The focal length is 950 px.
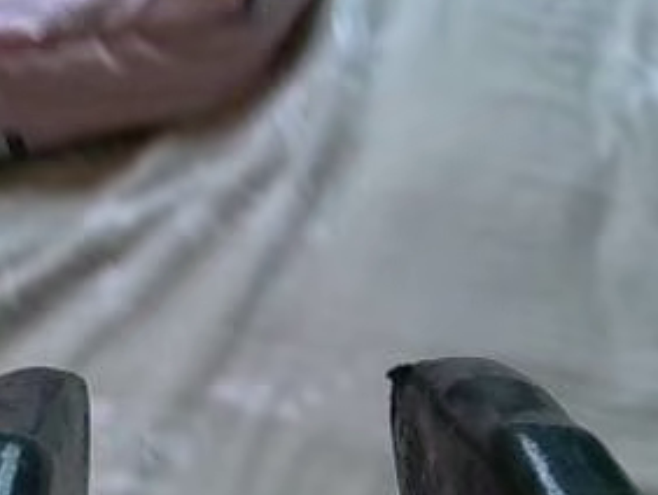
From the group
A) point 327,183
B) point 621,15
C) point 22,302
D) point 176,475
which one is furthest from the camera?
point 621,15

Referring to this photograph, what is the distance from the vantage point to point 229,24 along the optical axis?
1.872 ft

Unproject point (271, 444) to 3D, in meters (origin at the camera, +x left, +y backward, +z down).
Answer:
(0.026, -0.414, 0.089)

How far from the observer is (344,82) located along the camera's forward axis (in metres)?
0.607

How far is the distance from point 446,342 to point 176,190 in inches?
6.91

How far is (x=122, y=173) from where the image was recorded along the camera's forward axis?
1.759 feet

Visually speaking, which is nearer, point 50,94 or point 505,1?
point 50,94

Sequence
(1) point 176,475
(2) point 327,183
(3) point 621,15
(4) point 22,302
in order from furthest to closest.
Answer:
(3) point 621,15, (2) point 327,183, (4) point 22,302, (1) point 176,475

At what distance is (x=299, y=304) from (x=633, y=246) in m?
0.183

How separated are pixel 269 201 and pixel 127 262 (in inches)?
3.48

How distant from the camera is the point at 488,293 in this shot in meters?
0.489

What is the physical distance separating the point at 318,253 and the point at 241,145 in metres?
0.095

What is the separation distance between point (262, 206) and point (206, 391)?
129 mm

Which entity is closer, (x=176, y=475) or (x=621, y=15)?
(x=176, y=475)

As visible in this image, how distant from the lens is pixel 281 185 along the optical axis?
21.12 inches

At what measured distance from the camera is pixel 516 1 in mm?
681

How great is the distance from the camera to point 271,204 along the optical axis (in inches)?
20.70

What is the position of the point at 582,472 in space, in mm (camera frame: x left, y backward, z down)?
(-18, -69, 17)

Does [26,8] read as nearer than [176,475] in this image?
No

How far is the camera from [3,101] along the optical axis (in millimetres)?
524

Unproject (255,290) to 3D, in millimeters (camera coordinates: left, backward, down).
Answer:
(39, -481, 23)

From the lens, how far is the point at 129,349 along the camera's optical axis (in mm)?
449

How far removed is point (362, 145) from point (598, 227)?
0.141 m
